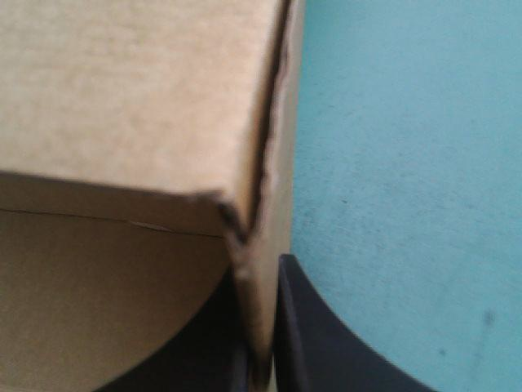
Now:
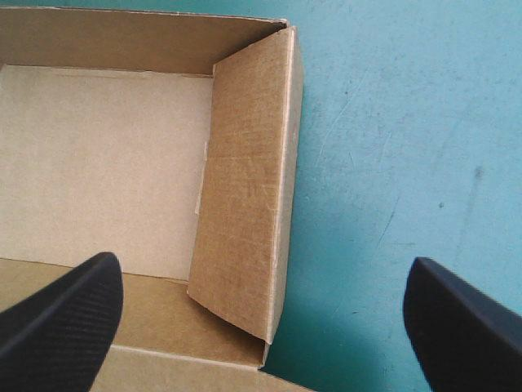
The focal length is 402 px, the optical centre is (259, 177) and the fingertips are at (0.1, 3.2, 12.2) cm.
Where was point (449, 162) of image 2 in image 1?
[456, 299]
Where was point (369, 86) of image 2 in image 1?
[371, 199]
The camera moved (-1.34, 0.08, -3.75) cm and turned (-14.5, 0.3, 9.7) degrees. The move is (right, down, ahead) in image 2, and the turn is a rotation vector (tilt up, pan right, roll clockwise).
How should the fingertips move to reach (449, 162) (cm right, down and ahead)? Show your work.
In image 1: (456, 299)
Lens distortion: small
Corrected for the turn = (456, 299) rotated by (14.5, -0.3, -9.7) degrees = (456, 161)
Parallax in x = 456 − 449 = 7 px, too small to triangulate
Estimated depth ≈ 31.7 cm
Right of the camera ≈ 14.8 cm
Down from the camera ≈ -1.2 cm
From the fingertips = (right, down, depth) − fingertips = (14.8, -1.2, 31.7) − (0.1, 3.2, 12.2) = (14.7, -4.4, 19.5) cm
Between the fingers? no
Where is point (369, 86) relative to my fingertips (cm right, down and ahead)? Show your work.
In image 1: (371, 199)
Lens distortion: small
Corrected for the turn = (371, 199) rotated by (14.5, -0.3, -9.7) degrees = (365, 77)
Parallax in y = 77 − 86 = -9 px, too small to triangulate
Estimated depth ≈ 33.2 cm
Right of the camera = (x − centre x) × depth ÷ focal length = (369 − 259) × 33.2 ÷ 402 = 9.1 cm
Down from the camera = (y − centre y) × depth ÷ focal length = (86 − 177) × 33.2 ÷ 402 = -7.5 cm
From the fingertips = (right, down, depth) − fingertips = (9.1, -7.5, 33.2) − (0.1, 3.2, 12.2) = (9.0, -10.7, 21.0) cm
Between the fingers? no
